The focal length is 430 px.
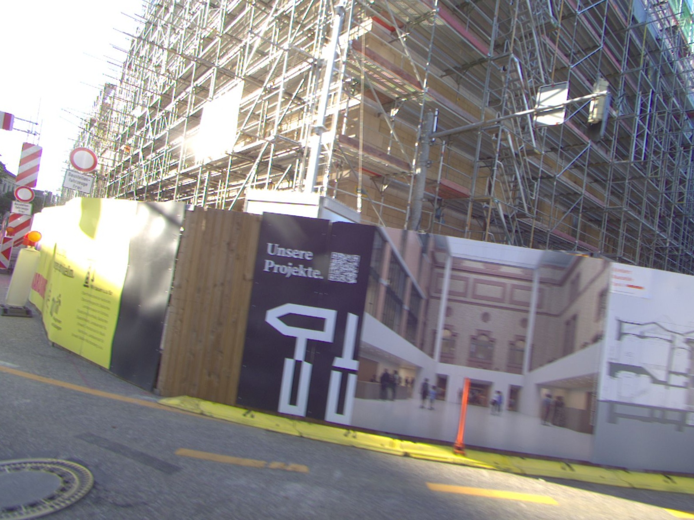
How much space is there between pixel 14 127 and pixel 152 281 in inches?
750

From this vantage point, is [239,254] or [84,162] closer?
[239,254]

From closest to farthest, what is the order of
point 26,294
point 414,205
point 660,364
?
point 660,364
point 26,294
point 414,205

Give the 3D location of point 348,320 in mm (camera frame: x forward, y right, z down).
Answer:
(4339, 14, 590)

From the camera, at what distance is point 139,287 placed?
4.99 m

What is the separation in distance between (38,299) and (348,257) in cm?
741

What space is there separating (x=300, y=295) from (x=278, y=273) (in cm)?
32

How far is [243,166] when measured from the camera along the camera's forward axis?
13456 mm

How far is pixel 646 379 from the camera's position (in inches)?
163

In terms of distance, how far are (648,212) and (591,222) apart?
22.9 feet

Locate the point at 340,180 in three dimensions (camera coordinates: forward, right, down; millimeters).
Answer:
(12032, -163, -2123)

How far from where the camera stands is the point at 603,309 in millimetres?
4184

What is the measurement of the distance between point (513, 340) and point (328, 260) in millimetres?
2010

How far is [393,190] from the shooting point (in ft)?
42.2

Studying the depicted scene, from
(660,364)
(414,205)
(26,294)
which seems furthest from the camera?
(414,205)

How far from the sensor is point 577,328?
13.7 feet

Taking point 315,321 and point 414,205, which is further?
point 414,205

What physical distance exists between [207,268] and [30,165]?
16.3 meters

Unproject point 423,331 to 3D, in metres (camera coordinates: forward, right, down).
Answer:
(4.23, 0.77, 0.69)

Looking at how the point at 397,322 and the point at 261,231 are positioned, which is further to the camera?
the point at 261,231

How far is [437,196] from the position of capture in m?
12.9

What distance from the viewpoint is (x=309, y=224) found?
14.6 feet

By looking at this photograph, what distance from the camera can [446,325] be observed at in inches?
167
